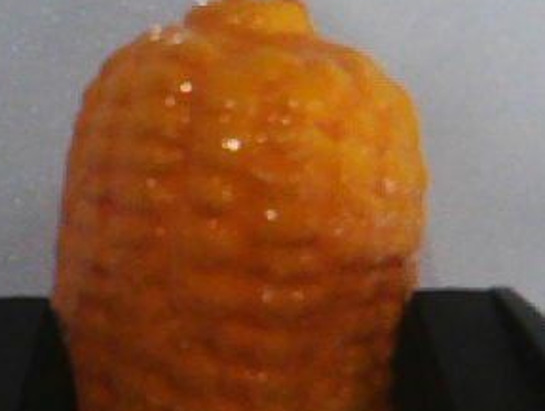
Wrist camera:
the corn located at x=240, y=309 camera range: 10.1 centimeters
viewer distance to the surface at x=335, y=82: 10.5 centimeters
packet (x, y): Not found
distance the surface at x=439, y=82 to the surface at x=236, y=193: 6.4 centimeters
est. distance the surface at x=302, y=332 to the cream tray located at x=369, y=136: Cream tray not found
